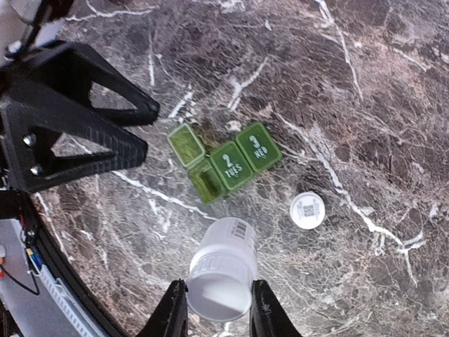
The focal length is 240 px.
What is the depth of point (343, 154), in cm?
20.4
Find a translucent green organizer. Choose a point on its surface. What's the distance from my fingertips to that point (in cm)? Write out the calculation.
Where the fingertips would meet: pixel (218, 291), depth ~ 9.4 cm
Translucent green organizer: pixel (261, 151), depth ~ 20.7 cm
Ahead = object depth - fingertip depth = 20.7 - 9.4 = 11.3 cm
Right of the fingertips ~ 3.7 cm
Down from the fingertips ~ -6.7 cm
Straight-line distance = sqrt(ahead**2 + right**2 + down**2) = sqrt(11.3**2 + 3.7**2 + (-6.7)**2) = 13.6 cm
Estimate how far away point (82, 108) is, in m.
0.103
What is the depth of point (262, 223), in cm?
22.8
